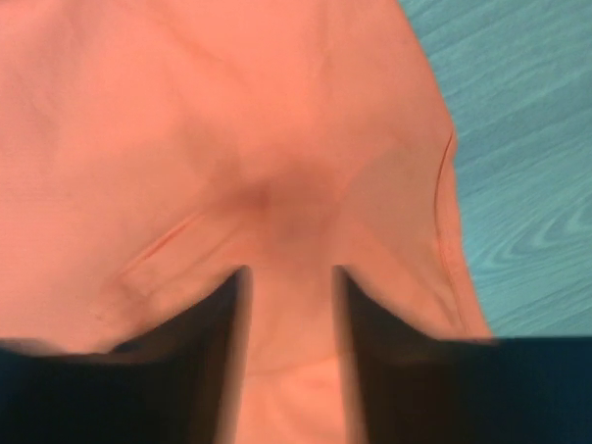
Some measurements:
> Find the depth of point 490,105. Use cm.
About 21cm from the camera.
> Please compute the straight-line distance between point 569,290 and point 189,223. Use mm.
Just about 235mm.
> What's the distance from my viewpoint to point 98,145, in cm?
Approximately 20cm.
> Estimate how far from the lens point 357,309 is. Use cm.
Its depth is about 10cm.
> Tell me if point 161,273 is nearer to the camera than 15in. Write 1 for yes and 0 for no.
1
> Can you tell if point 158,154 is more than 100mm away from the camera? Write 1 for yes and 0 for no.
1
